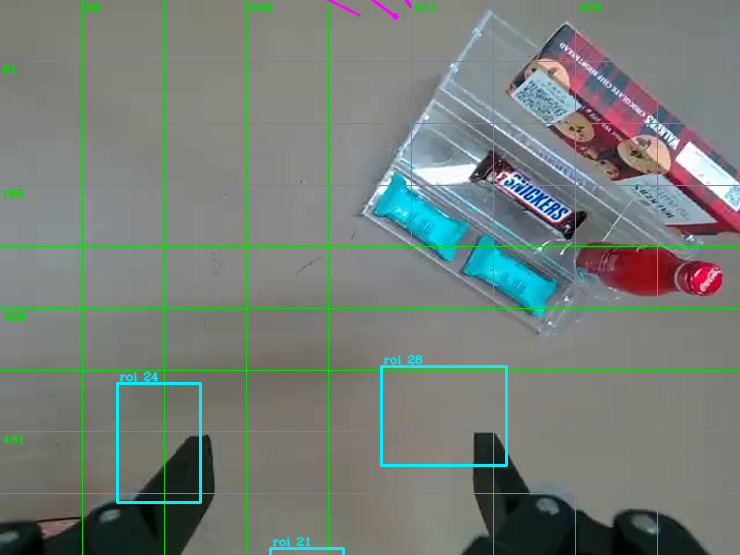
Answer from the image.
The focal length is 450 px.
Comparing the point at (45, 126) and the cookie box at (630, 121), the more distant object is the point at (45, 126).
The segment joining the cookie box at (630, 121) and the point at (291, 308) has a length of 450 millimeters.
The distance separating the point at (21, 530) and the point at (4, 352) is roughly 697 millimeters.
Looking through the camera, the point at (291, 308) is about 627 millimeters away.
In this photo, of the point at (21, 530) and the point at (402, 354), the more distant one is the point at (402, 354).
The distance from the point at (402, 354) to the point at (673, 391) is 402 millimeters.
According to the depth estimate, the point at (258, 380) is 638 millimeters from the camera.
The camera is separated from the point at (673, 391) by 650 millimeters.
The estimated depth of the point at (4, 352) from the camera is 626 millimeters.
